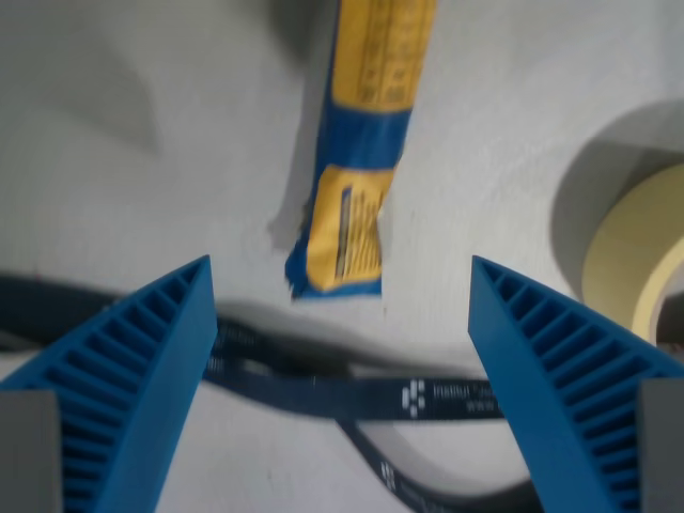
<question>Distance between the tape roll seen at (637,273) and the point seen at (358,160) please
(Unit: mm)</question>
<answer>111 millimeters</answer>
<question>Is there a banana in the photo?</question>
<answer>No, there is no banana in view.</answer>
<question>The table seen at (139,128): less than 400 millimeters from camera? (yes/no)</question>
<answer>yes</answer>
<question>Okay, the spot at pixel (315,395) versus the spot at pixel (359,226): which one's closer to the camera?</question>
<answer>the spot at pixel (359,226)</answer>
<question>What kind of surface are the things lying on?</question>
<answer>A smooth, pale grey surface</answer>
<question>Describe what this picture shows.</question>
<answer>Two blue ribbed gripper fingers reach in over a pale surface holding a yellow and blue packet-like item, a dark printed strap and a cream-coloured ring like a roll of tape.</answer>
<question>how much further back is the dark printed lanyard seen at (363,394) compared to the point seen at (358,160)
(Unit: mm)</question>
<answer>59 millimeters</answer>
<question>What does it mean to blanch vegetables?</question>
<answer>Boil briefly, then cool in ice water</answer>
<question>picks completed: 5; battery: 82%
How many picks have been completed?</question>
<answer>5 picks</answer>
